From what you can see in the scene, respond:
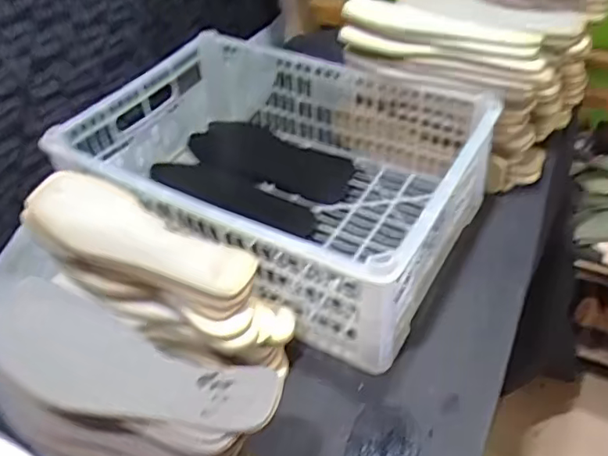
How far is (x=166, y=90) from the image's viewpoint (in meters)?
0.800

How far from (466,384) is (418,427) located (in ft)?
0.236

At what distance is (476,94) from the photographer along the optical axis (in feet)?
2.203

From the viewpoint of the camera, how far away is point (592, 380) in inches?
56.46

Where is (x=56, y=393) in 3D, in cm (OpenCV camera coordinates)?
(-18.9, 12.6, 44.4)

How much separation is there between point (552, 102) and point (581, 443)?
0.943 meters

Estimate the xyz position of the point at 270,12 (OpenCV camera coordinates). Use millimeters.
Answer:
(-66, -428, 1150)

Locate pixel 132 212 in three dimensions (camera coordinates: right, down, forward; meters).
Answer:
(-0.164, -0.015, 0.553)

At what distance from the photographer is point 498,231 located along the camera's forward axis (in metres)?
0.725

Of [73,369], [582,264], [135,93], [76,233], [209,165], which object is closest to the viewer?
[73,369]

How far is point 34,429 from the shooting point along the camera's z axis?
0.499 metres

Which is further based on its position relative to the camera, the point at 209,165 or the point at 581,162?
the point at 581,162

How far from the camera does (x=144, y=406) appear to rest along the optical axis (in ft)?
1.441

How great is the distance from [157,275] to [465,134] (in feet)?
1.363

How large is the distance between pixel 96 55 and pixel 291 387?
57.6cm

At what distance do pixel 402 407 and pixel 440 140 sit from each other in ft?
1.131

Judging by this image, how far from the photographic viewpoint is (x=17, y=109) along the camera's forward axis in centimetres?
77.1

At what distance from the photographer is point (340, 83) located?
29.81 inches

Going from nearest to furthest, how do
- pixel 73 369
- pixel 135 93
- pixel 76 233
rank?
pixel 73 369 → pixel 76 233 → pixel 135 93

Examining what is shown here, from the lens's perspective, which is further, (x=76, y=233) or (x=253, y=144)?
(x=253, y=144)

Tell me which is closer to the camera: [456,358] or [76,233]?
[76,233]

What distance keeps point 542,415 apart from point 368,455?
107.1cm

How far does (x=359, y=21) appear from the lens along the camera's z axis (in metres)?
0.730
